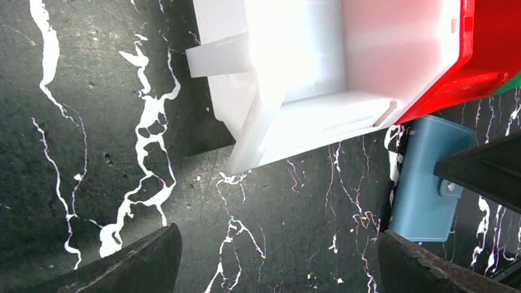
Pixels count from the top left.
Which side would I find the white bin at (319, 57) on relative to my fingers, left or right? Right
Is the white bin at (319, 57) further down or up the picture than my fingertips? Up
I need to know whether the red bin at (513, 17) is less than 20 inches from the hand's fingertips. Yes
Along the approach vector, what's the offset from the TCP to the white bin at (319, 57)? Roughly 5.2 inches
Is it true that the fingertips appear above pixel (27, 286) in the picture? Yes
